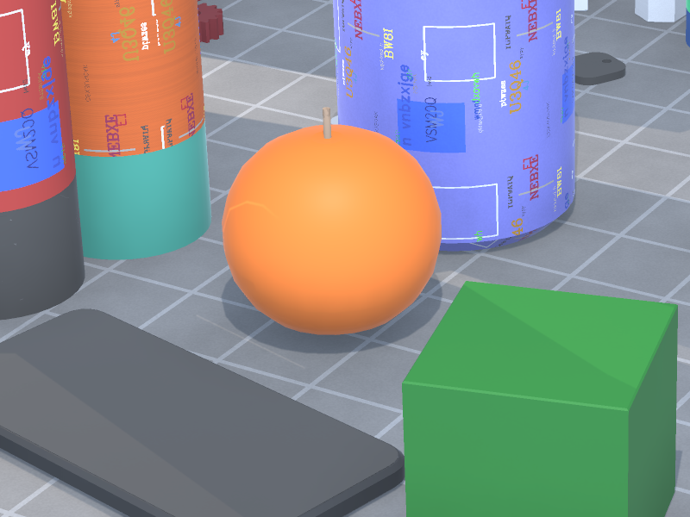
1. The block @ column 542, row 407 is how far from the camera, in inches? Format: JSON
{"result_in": 29.2}
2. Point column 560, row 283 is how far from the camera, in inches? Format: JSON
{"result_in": 37.0}
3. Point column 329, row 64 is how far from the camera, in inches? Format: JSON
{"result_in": 44.3}
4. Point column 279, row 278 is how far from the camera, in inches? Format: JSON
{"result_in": 34.7}
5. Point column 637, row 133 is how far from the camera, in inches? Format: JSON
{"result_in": 41.4}
